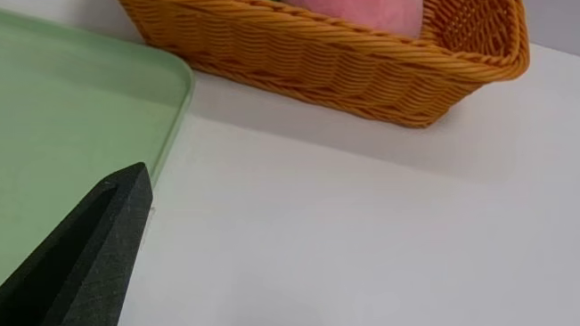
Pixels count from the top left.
Of the spot at (279, 111) and the spot at (502, 69), the more distant from the viewpoint is the spot at (279, 111).
Of the pair the spot at (241, 163) and the spot at (282, 289), the one farther out is the spot at (241, 163).
For the spot at (352, 81) versus the spot at (44, 218), the deeper object is the spot at (352, 81).
The orange basket seen at (317, 52) is at a depth of 376mm.
